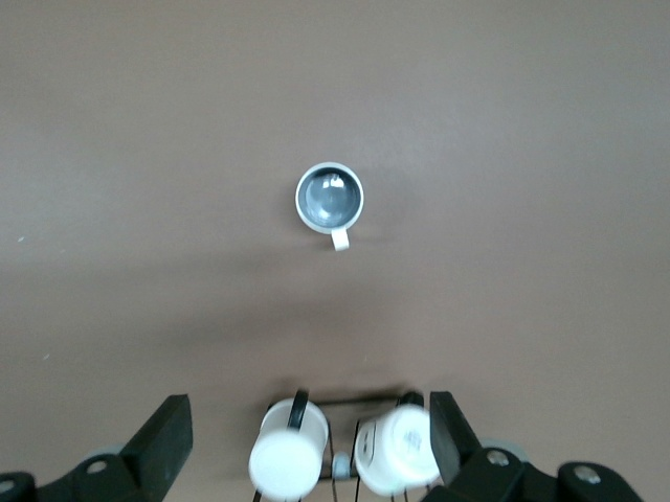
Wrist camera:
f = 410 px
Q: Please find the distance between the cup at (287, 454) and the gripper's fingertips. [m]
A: The cup at (287, 454) is 0.371 metres away.
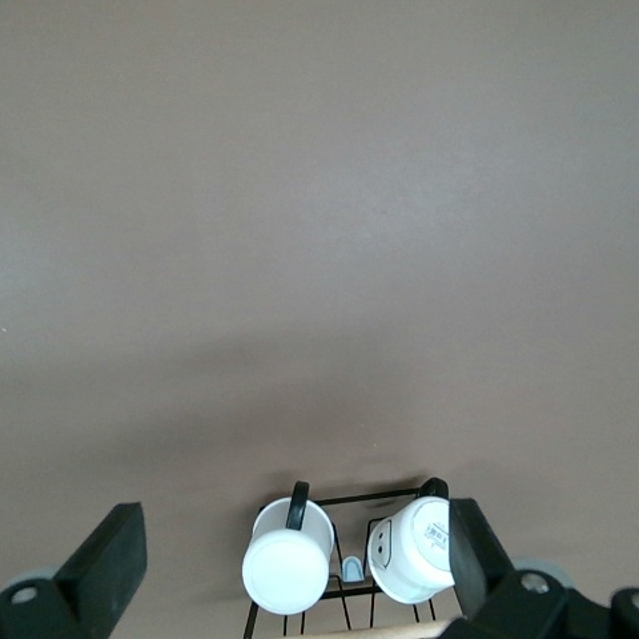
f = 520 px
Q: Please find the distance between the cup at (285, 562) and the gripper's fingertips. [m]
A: The cup at (285, 562) is 0.394 metres away.
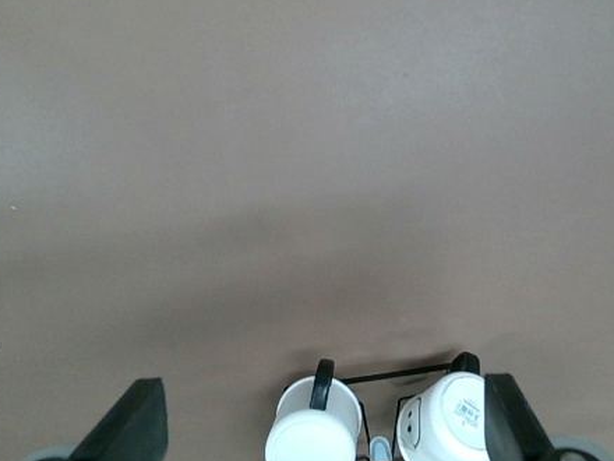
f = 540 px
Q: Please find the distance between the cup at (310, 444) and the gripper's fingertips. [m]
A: The cup at (310, 444) is 0.398 metres away.
